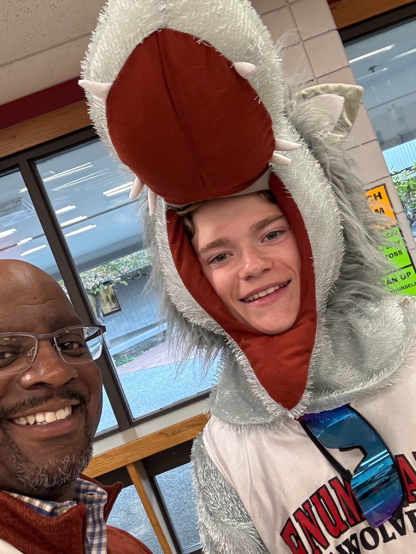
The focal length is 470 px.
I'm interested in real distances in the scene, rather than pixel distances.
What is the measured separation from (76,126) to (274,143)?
221cm

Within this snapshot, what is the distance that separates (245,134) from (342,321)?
41 cm

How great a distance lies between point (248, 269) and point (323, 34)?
2.11 m

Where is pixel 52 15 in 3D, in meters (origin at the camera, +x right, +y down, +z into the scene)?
(-0.68, -1.14, 2.04)

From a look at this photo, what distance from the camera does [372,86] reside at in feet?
9.32

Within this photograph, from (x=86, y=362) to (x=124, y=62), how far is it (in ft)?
1.80

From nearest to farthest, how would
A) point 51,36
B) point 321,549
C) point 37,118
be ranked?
point 321,549, point 51,36, point 37,118

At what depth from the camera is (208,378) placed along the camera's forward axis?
2818 millimetres

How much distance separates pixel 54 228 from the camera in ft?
9.01

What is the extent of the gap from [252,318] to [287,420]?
0.67ft

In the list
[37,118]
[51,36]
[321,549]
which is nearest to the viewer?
[321,549]

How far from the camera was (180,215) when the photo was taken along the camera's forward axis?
2.82 feet

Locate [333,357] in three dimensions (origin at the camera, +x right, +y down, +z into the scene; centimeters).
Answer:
(23, 15, 86)

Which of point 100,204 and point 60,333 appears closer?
point 60,333

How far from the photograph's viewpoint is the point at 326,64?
2419 millimetres

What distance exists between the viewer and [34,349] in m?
0.81

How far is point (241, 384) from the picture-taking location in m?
0.93

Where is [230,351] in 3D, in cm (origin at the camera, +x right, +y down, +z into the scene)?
(4, 15, 97)

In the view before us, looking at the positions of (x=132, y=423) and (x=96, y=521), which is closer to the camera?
(x=96, y=521)

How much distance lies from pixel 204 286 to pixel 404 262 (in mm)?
1886

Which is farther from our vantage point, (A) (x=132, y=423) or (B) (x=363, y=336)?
(A) (x=132, y=423)

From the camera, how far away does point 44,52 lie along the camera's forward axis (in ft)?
7.40

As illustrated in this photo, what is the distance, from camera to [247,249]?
2.66 feet
